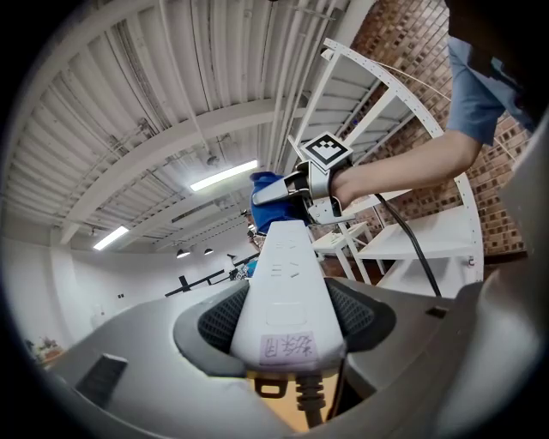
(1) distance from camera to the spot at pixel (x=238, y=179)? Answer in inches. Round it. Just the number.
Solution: 117
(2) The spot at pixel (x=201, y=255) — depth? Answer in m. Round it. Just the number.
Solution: 4.11
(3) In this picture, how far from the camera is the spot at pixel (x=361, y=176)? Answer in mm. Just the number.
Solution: 169
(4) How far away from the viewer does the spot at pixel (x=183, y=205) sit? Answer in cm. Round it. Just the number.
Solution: 268
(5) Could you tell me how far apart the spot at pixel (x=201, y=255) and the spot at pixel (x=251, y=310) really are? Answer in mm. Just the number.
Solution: 5116
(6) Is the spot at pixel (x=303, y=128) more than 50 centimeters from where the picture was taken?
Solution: Yes.
